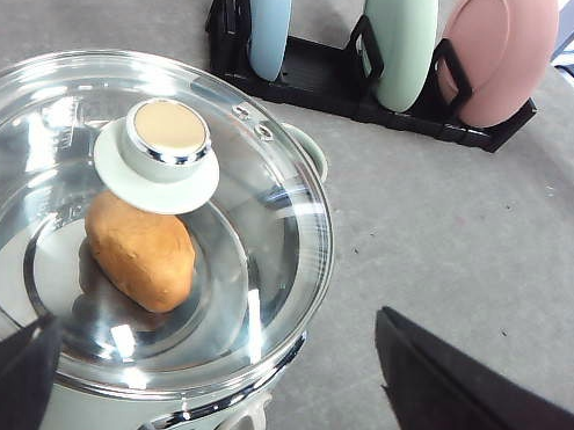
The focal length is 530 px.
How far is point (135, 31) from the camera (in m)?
0.633
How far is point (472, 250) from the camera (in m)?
0.588
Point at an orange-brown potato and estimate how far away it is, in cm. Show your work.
Location: (140, 252)
Opposite edges: (87, 235), (193, 275)
Size in the image = sqrt((193 - 87)^2 + (275 - 235)^2) = 113 px
Actual size: about 7.6 cm
Distance = focal length * actual size / size in the image = 530 * 7.6 / 113 = 35.6 cm
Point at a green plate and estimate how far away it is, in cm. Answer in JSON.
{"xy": [402, 19], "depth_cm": 56.5}
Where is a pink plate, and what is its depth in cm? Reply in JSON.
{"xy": [502, 35], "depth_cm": 59.6}
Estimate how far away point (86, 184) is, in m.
0.407
